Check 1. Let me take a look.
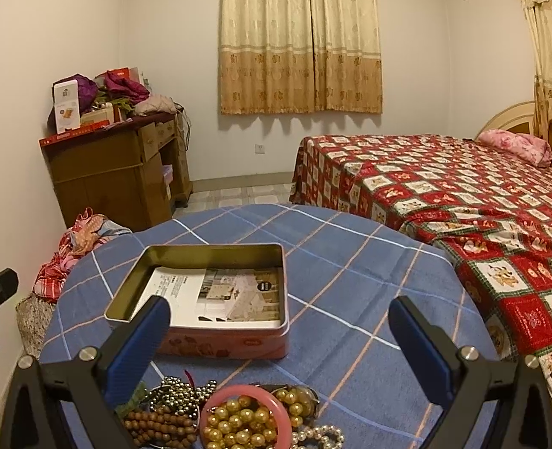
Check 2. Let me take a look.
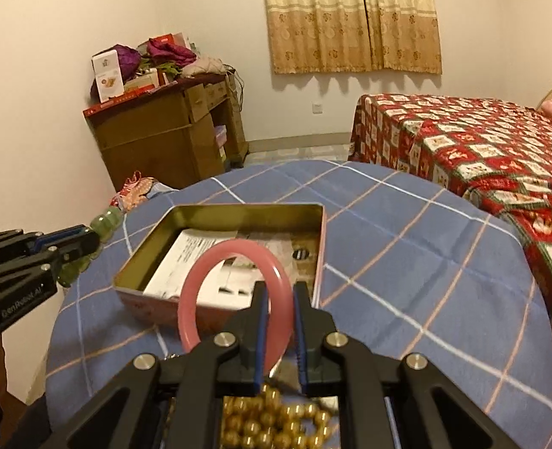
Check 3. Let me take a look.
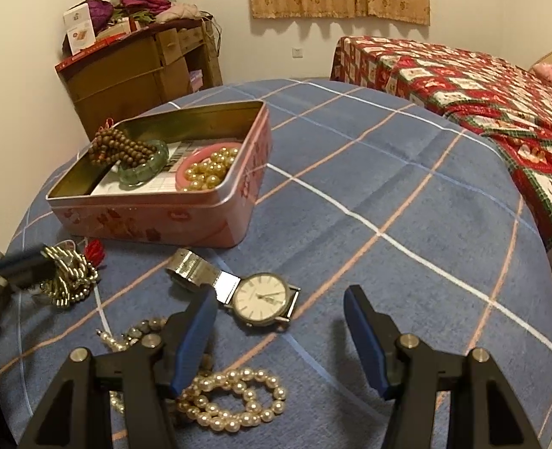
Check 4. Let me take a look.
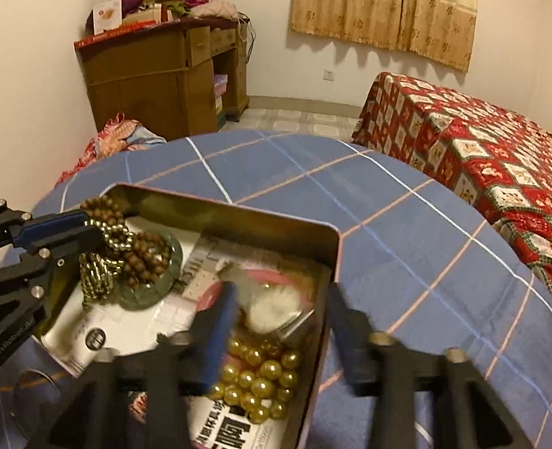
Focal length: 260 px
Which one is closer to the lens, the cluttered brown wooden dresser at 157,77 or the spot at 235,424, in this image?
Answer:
the spot at 235,424
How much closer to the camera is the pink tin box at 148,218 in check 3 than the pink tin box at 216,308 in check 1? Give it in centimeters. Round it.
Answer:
14 centimeters
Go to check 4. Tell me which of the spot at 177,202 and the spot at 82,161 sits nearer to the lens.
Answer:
the spot at 177,202
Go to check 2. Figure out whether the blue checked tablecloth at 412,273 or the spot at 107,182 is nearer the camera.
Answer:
the blue checked tablecloth at 412,273
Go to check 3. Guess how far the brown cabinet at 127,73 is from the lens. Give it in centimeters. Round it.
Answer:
around 92 centimeters
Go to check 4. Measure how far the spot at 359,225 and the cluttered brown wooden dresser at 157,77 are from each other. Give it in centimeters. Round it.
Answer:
around 107 centimeters
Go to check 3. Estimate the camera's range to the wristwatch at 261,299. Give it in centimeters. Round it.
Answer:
around 14 centimeters
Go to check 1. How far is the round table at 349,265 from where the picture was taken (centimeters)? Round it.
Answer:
around 37 centimeters
